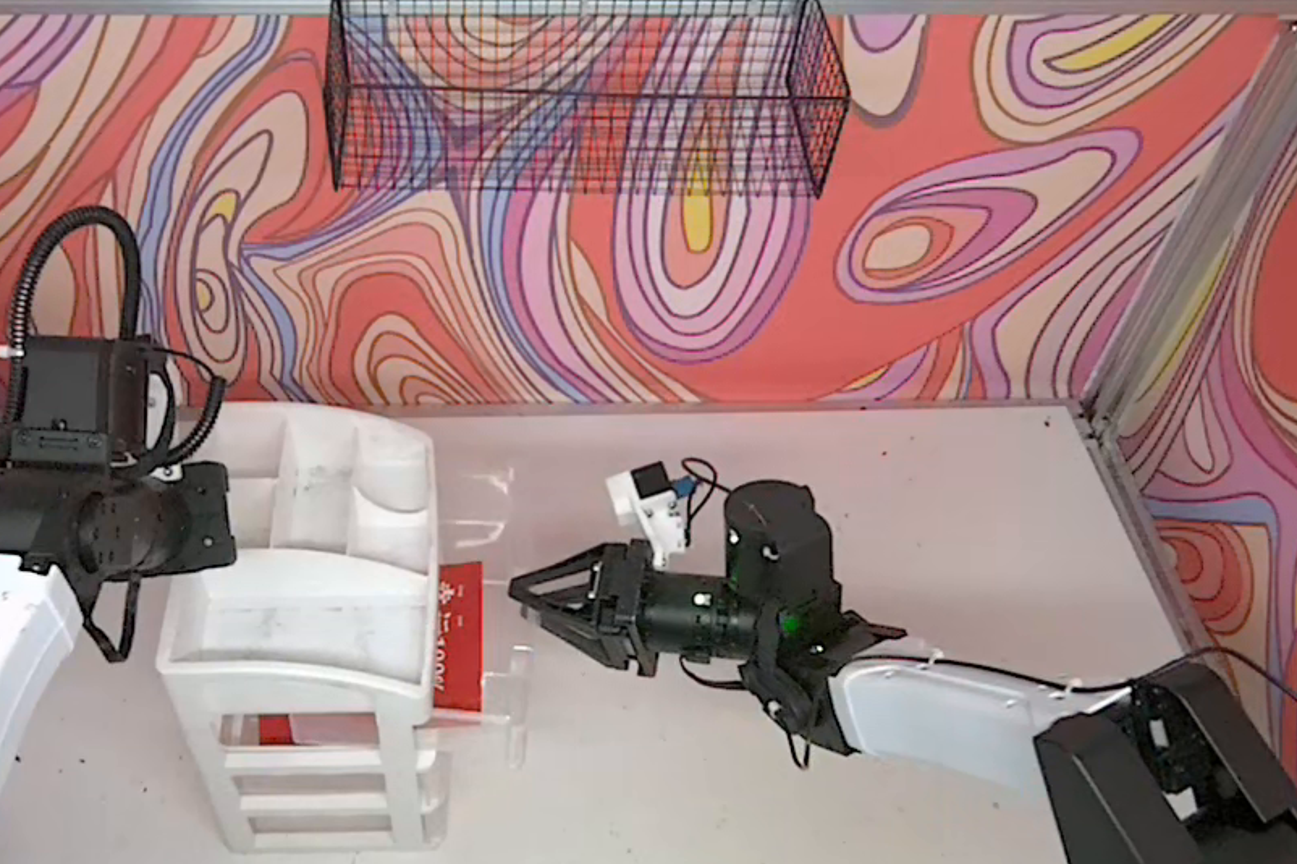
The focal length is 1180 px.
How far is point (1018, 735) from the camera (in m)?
0.569
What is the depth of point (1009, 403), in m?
1.264
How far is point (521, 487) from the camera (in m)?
0.943
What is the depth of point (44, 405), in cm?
60.3
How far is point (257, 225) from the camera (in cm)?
110.2
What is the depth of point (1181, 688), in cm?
53.7
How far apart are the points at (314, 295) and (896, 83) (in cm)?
56.0
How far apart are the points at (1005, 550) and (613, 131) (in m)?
0.534
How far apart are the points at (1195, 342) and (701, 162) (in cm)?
50.9
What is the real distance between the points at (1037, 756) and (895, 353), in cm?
77.1
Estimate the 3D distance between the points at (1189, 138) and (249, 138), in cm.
82.6
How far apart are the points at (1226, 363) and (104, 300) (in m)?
1.054
